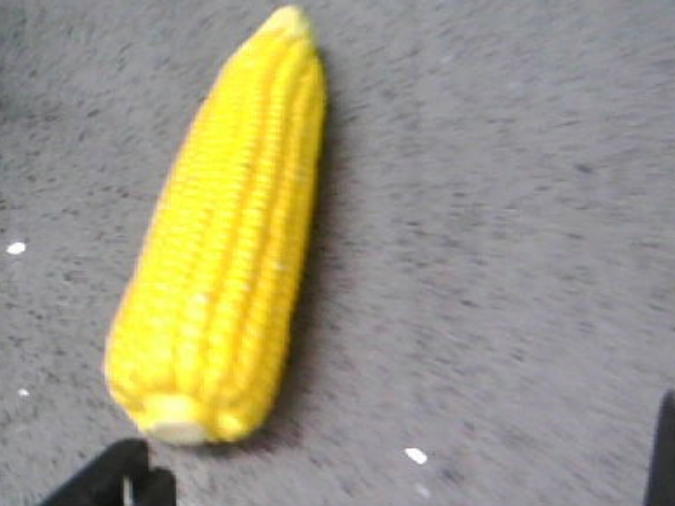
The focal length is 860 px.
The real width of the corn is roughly 4.8 cm.
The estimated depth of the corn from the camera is 23.7 cm.
